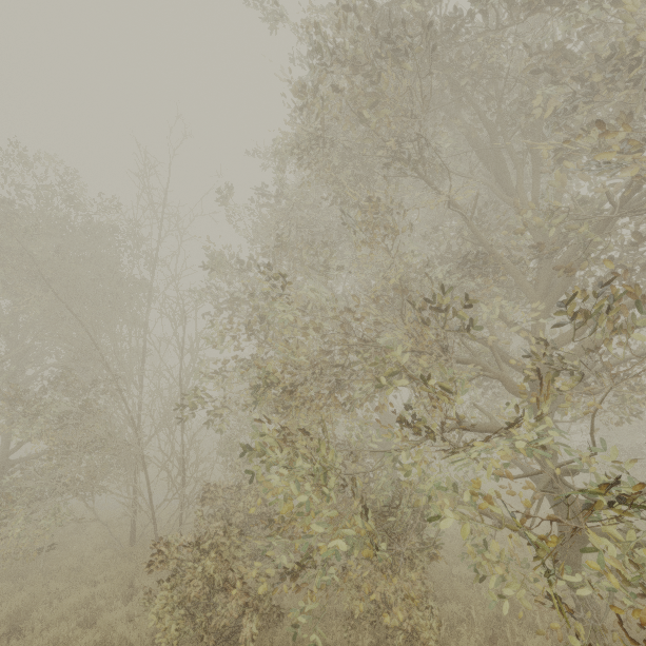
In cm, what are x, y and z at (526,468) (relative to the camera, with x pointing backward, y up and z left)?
(-688, -299, -419)

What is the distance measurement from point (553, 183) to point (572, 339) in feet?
11.3

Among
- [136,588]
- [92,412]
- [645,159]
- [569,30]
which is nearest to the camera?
[645,159]

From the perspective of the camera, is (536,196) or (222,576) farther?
(536,196)

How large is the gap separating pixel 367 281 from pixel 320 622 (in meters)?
8.74

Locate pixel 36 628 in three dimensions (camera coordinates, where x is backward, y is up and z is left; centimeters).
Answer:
(-666, -594, 557)

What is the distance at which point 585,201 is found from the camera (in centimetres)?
629

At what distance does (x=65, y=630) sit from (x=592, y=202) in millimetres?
14007

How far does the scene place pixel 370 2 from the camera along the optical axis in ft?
16.2

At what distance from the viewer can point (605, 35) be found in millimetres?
4906

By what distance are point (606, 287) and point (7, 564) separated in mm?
15480

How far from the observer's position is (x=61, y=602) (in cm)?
812

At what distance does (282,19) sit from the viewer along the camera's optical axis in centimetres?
763

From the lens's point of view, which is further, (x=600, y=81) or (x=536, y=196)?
(x=536, y=196)

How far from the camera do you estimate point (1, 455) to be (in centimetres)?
1118

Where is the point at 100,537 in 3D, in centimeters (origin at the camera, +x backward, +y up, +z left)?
(-1103, -695, 718)

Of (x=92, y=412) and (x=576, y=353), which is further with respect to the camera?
(x=92, y=412)

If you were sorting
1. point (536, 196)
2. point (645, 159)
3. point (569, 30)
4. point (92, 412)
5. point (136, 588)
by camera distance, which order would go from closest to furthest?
point (645, 159) → point (569, 30) → point (536, 196) → point (136, 588) → point (92, 412)

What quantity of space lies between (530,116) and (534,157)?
99 centimetres

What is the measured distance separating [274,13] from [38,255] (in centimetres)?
898

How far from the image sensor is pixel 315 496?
3849 millimetres

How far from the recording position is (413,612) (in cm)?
587

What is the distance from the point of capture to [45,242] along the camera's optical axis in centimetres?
979
